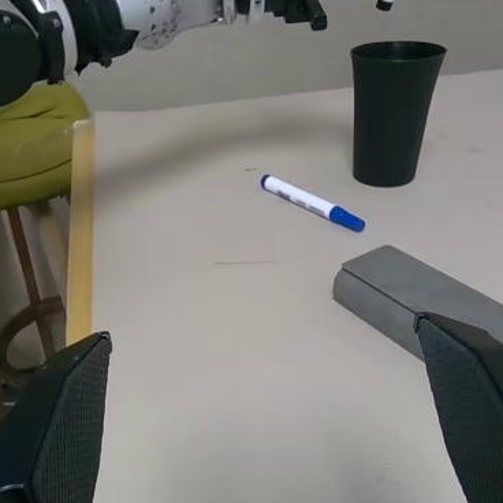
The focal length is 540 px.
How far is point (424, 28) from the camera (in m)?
1.115
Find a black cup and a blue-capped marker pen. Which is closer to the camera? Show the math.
Black cup: pixel (392, 73), depth ≈ 46.1 cm
Blue-capped marker pen: pixel (272, 185), depth ≈ 52.8 cm
Comparison: 46.1 < 52.8
Closer: black cup
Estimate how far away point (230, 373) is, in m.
0.329
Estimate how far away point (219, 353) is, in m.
0.346
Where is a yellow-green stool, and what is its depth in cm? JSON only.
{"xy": [10, 166], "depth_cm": 85.1}
